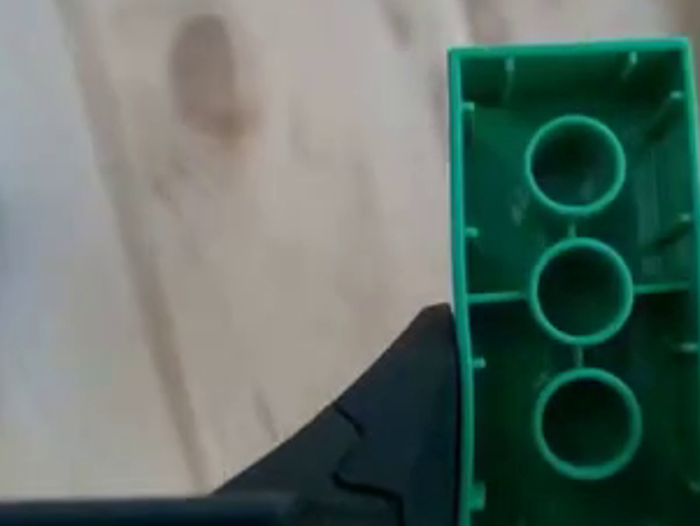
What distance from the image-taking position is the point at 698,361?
0.264ft

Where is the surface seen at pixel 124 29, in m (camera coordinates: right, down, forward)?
(-0.053, -0.057, 0.193)

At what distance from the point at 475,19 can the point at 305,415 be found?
103mm

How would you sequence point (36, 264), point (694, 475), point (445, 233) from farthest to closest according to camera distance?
point (36, 264), point (445, 233), point (694, 475)

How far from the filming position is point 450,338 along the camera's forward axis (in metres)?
0.095

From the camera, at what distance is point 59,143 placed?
19.8cm

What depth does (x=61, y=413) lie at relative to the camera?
201 millimetres

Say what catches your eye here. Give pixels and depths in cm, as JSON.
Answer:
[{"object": "green block", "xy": [580, 303], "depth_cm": 9.3}]

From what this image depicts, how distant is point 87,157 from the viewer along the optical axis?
0.645 feet

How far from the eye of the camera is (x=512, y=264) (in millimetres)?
96

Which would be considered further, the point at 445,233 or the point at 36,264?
the point at 36,264

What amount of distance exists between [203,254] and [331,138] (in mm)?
42

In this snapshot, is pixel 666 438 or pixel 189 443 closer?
pixel 666 438

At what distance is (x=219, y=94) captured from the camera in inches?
7.43

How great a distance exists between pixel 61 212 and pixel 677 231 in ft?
0.509

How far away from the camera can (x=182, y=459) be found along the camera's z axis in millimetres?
195

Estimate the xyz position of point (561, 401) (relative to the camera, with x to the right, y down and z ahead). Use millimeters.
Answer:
(26, 17, 92)

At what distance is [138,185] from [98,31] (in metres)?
0.039
